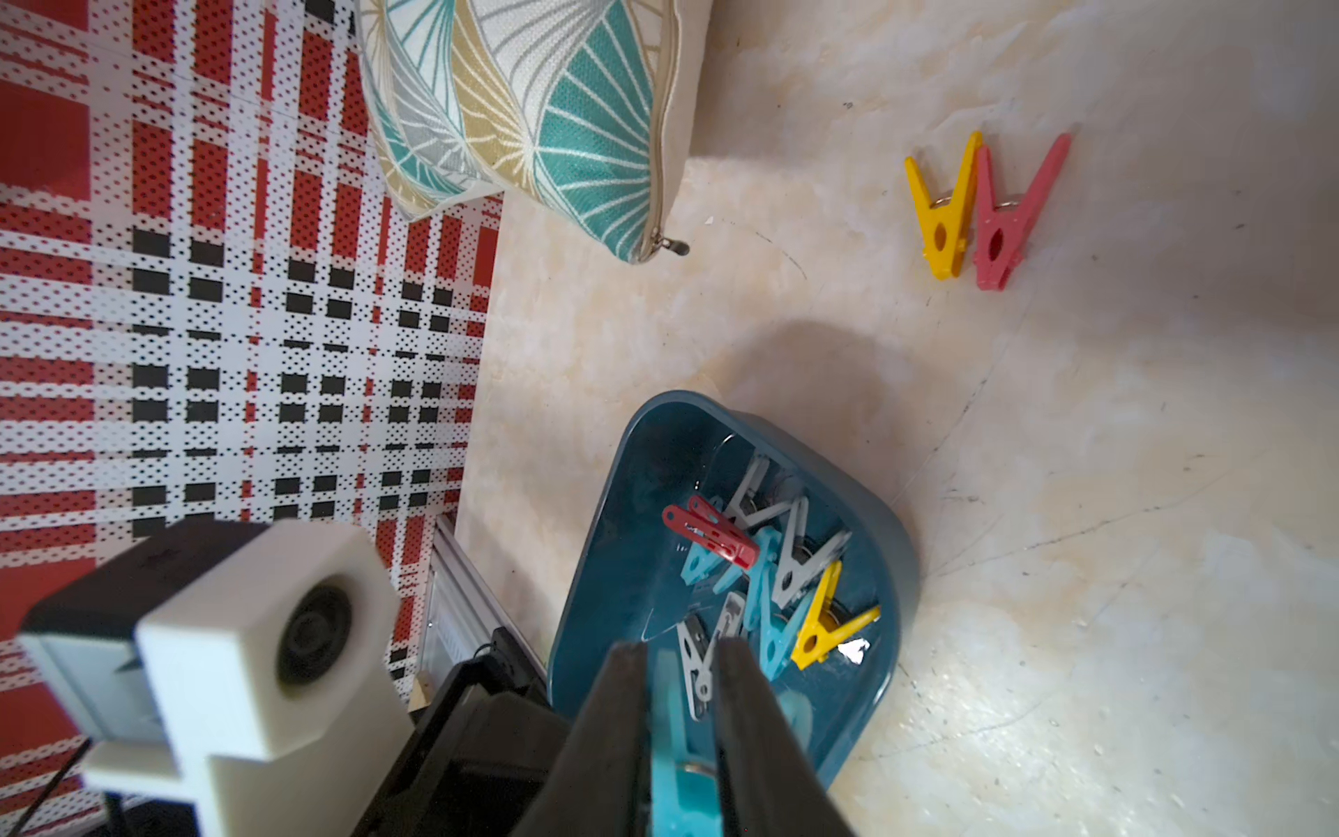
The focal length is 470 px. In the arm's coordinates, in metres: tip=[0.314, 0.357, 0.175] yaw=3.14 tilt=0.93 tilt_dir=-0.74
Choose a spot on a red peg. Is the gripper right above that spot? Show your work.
Red peg: pixel (1010, 216)
Spot straight below the gripper: (697, 684)
Offset right in the picture ≈ 0.036 m
Offset up in the picture ≈ 0.132 m
Picture right, in the arm's axes = (cos(yaw), sin(yaw)) = (cos(3.14), sin(3.14)) = (-1.000, 0.002)
Picture up, in the arm's axes = (-sin(yaw), cos(yaw)) = (-0.002, -1.000)
Move = offset right × picture right + offset up × picture up = 0.036 × (-1.000, 0.002) + 0.132 × (-0.002, -1.000) = (-0.036, -0.132) m
New position = tip + move = (0.314, 0.357) + (-0.036, -0.132) = (0.278, 0.225) m
Distance to move = √((-0.036)² + (-0.132)²) = 0.137 m
Lined up (within 0.02 m)? 0.137 ≥ 0.02, so no
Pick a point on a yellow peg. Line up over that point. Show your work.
Yellow peg: pixel (943, 210)
Spot straight below the gripper: (697, 684)
Offset right in the picture ≈ 0.013 m
Offset up in the picture ≈ 0.143 m
Picture right, in the arm's axes = (cos(yaw), sin(yaw)) = (cos(3.14), sin(3.14)) = (-1.000, 0.002)
Picture up, in the arm's axes = (-sin(yaw), cos(yaw)) = (-0.002, -1.000)
Move = offset right × picture right + offset up × picture up = 0.013 × (-1.000, 0.002) + 0.143 × (-0.002, -1.000) = (-0.013, -0.143) m
New position = tip + move = (0.314, 0.357) + (-0.013, -0.143) = (0.301, 0.214) m
Distance to move = √((-0.013)² + (-0.143)²) = 0.144 m
Lined up before moving (within 0.02 m)? 0.144 ≥ 0.02, so no
